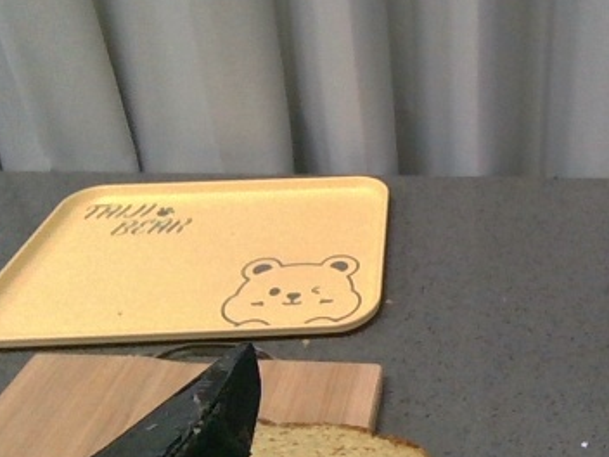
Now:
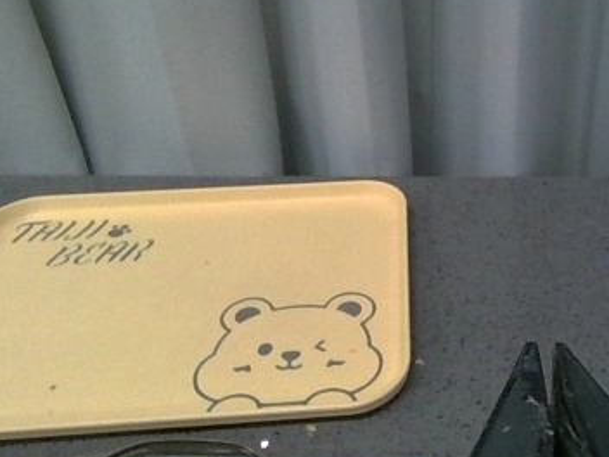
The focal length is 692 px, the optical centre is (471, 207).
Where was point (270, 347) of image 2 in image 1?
[278, 290]
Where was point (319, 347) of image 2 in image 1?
[314, 290]
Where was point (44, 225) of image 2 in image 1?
[107, 207]
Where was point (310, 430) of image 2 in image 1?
[305, 343]
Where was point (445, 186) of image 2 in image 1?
[422, 182]
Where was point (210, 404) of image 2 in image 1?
[233, 325]
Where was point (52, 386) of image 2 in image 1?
[119, 313]
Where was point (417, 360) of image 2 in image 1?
[387, 300]
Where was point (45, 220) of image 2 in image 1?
[108, 203]
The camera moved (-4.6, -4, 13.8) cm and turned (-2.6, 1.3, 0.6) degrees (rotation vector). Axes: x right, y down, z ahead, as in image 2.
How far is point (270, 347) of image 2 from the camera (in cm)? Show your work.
Match in image 1: (278, 290)
Lens distortion: small
Without the rotation = (278, 290) rotated by (2.6, -1.3, -0.6) degrees = (263, 261)
Disparity in y = 261 - 347 = -86 px
Pixels from centre = 261 - 207 = 54 px
Depth = (focal length × move down - pixels from centre × move ahead) / disparity = (692 × (-4) - 54 × 13.8) / (-86) = (-2768 - 745.2) / (-86) = -3513.2 / (-86) = 40.9 cm
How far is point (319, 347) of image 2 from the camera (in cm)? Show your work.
Match in image 1: (314, 290)
Lens distortion: small
Without the rotation = (314, 290) rotated by (2.6, -1.3, -0.6) degrees = (299, 260)
Disparity in y = 260 - 347 = -87 px
Pixels from centre = 260 - 207 = 53 px
Depth = (focal length × move down - pixels from centre × move ahead) / disparity = (692 × (-4) - 53 × 13.8) / (-87) = (-2768 - 731.4) / (-87) = -3499.4 / (-87) = 40.2 cm
